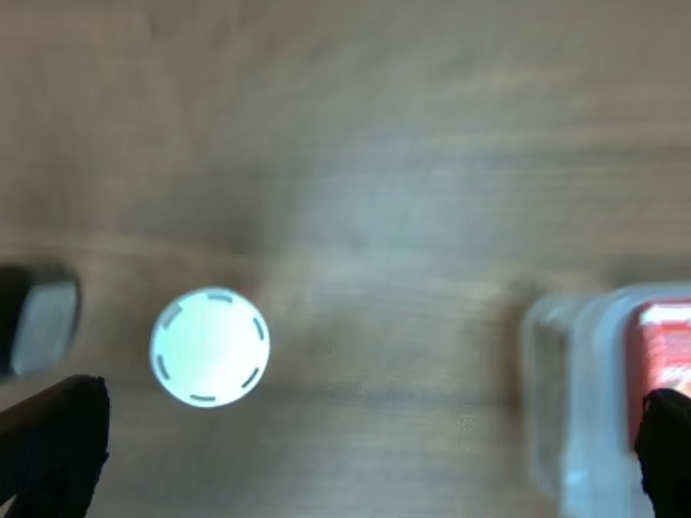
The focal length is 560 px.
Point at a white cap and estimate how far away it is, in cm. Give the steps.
Position in the image: (211, 337)
Edge pixels: (151, 347), (269, 347)
Size in pixels = 269 - 151 = 118 px
Physical size ≈ 3.5 cm
Depth = focal length * physical size / size in pixels = 560 * 3.5 / 118 = 16.6 cm
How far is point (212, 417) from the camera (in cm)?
29.6
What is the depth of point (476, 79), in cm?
33.6
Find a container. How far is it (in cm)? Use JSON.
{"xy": [577, 322], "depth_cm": 33.1}
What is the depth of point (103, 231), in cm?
29.6
